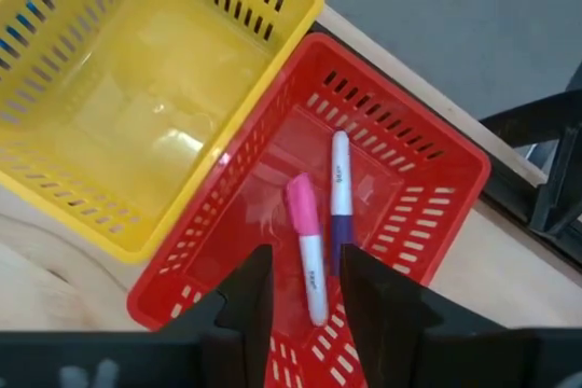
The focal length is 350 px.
Verify: TCP axis passes within 2 cm of the white-and-purple marker at (342,194). Yes or no?
No.
Relative to my gripper, is the red bin at (412,120) on the left or the right?
Right.
Give the straight-line distance between the pink-capped marker at (304,217) and the tool tip. (Unit: cm)
9.7 cm.
